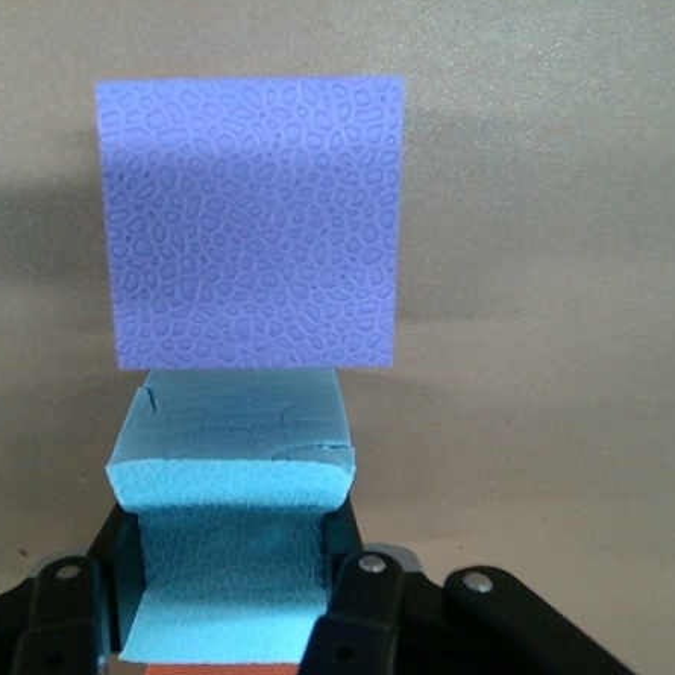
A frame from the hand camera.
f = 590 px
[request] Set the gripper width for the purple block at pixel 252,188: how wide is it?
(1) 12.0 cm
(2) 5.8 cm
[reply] (2) 5.8 cm
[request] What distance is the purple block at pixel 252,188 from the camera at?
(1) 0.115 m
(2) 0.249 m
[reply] (1) 0.115 m
